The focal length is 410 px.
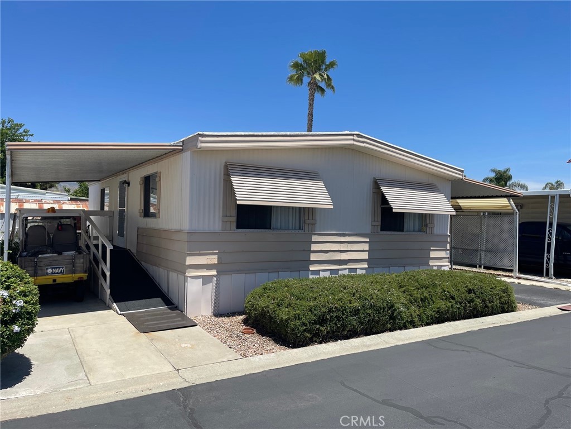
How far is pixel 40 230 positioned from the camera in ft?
28.1

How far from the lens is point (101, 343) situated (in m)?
5.94

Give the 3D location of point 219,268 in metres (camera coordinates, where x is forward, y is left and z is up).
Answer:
(7.84, 1.25, -1.02)

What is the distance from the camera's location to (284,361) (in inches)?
214

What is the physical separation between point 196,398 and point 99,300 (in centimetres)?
523

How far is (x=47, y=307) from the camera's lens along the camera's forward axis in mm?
7906

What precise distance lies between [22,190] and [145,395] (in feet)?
64.8

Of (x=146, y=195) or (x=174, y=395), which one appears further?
(x=146, y=195)

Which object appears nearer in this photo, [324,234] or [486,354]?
[486,354]

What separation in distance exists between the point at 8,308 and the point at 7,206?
3146 millimetres

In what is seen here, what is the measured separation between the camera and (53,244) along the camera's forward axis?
8.61m

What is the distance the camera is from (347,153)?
374 inches

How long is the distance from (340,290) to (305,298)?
28.8 inches

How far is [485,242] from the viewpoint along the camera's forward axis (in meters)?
14.9

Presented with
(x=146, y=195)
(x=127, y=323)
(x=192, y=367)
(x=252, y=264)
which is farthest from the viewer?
(x=146, y=195)

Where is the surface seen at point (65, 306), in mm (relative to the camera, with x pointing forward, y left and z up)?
(8031, 4274, -1782)

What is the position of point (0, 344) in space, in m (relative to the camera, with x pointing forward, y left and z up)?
(4.30, 2.96, -1.35)

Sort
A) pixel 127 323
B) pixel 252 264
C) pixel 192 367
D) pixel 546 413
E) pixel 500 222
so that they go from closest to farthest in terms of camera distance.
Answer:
1. pixel 546 413
2. pixel 192 367
3. pixel 127 323
4. pixel 252 264
5. pixel 500 222

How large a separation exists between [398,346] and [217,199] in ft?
13.4

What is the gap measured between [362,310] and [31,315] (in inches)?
178

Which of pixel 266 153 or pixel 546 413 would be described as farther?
pixel 266 153

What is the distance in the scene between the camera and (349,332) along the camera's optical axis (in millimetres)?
6496

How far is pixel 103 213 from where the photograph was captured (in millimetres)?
10453
